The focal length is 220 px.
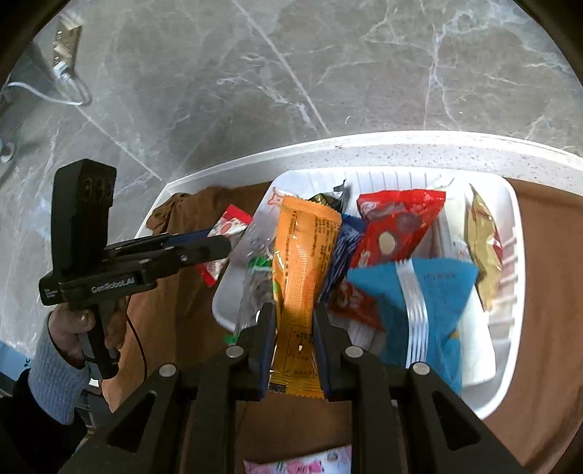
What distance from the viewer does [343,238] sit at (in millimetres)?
187

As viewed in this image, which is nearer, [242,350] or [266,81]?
[242,350]

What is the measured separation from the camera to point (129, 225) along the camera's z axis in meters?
0.443

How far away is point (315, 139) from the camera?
0.765 ft

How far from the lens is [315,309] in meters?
0.113

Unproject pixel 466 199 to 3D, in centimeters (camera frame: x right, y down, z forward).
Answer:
(14.7, -4.3, 14.1)

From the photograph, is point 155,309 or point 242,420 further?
point 155,309

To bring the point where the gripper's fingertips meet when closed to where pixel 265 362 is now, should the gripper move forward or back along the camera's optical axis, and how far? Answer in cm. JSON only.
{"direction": "back", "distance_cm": 5.0}

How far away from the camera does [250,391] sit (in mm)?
63

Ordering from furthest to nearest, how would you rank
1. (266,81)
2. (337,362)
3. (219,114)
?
(219,114), (266,81), (337,362)

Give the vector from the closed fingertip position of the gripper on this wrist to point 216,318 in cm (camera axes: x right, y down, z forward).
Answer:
(-8.2, 3.6, 9.2)

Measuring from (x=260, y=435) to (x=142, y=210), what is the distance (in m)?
0.548

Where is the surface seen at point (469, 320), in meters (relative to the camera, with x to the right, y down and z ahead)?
(0.112, 0.044, 0.101)

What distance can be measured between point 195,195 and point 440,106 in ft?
1.475

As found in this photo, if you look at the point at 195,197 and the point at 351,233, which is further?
the point at 195,197

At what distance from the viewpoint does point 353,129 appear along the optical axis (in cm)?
20.1

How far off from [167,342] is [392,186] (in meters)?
0.385

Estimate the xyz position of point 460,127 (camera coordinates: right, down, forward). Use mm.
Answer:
(153, -112, 135)

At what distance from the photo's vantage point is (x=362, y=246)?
14.7cm

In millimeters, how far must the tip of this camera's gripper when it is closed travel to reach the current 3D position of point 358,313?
55

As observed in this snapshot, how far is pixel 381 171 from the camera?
20.6cm

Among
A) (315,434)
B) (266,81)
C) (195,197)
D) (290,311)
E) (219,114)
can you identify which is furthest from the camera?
(195,197)

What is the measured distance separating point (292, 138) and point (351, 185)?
91mm

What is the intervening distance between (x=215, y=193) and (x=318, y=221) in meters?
0.319

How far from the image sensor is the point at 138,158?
0.421 meters

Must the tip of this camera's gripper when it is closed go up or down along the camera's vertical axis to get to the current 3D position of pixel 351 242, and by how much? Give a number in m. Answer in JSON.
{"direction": "up", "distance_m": 0.043}

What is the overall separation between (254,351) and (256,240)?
0.174m
